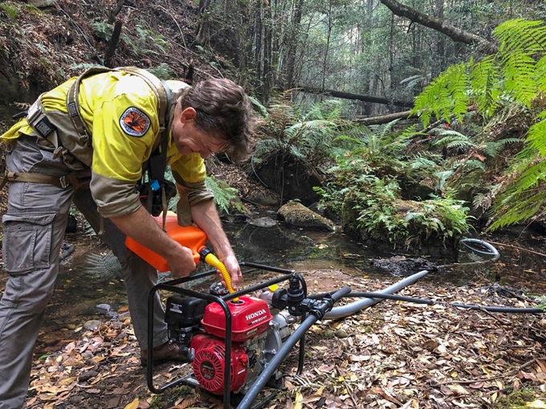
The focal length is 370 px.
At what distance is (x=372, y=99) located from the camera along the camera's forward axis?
15562mm

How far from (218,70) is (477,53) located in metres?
8.28

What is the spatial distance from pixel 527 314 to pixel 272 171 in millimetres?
6804

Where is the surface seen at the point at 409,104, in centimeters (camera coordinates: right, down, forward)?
(600, -438, 1622)

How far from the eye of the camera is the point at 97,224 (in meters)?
2.28

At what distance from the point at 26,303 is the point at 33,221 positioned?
40cm

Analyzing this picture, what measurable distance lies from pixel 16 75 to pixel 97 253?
9.84 feet

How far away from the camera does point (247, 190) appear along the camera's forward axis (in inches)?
346

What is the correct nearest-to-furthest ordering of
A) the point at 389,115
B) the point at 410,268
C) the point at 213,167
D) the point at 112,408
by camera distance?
the point at 112,408
the point at 410,268
the point at 213,167
the point at 389,115

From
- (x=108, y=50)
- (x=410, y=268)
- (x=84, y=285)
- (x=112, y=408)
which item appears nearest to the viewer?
(x=112, y=408)

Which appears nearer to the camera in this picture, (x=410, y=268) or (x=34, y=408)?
(x=34, y=408)

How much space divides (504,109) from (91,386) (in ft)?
29.6

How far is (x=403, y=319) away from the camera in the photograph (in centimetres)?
282

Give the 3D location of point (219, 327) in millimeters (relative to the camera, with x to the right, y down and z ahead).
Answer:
(-256, 591, 1776)

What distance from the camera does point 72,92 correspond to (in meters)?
1.90

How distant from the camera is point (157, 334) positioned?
7.82 feet

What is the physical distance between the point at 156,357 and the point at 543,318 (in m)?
2.74

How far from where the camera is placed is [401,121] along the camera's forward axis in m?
15.3

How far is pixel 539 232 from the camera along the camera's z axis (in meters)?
6.68

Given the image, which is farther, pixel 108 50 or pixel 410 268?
pixel 108 50

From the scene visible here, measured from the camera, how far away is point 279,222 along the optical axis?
7.29 m

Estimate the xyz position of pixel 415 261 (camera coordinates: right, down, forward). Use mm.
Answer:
(1877, 745, 4875)

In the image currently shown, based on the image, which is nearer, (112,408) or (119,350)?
(112,408)
